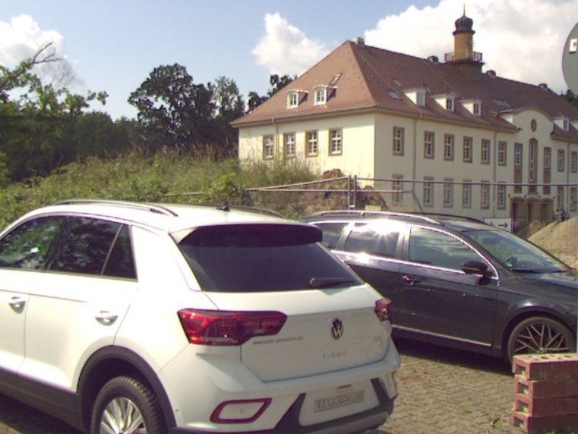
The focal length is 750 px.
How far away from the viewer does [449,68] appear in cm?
7906

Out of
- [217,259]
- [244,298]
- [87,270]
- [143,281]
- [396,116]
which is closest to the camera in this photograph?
[244,298]

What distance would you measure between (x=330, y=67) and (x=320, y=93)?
444 cm

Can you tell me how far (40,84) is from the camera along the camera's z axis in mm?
69027

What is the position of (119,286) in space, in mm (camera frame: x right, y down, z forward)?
(-953, 374, 4168)

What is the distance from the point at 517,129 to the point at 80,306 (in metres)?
73.9

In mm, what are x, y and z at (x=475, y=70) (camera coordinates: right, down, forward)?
(19385, -14837, 81789)

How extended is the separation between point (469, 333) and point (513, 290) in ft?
1.94

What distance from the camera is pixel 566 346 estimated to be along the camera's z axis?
281 inches

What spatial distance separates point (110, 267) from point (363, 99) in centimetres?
5711

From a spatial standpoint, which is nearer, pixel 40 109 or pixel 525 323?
pixel 525 323

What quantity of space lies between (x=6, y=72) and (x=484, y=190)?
4495 cm

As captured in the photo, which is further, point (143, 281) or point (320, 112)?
point (320, 112)

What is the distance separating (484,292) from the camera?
25.1 feet

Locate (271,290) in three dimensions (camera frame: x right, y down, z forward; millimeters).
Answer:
(-97, 369, 3941)

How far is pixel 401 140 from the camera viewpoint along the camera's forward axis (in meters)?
62.3

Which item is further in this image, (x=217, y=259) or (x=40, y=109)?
(x=40, y=109)

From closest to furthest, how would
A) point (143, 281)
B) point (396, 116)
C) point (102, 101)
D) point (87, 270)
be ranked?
point (143, 281)
point (87, 270)
point (396, 116)
point (102, 101)

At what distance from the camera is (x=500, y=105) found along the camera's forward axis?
255ft

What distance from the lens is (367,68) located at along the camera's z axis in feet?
215

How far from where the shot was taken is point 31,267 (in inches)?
190

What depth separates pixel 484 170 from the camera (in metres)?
70.8

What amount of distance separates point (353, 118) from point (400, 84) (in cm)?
786
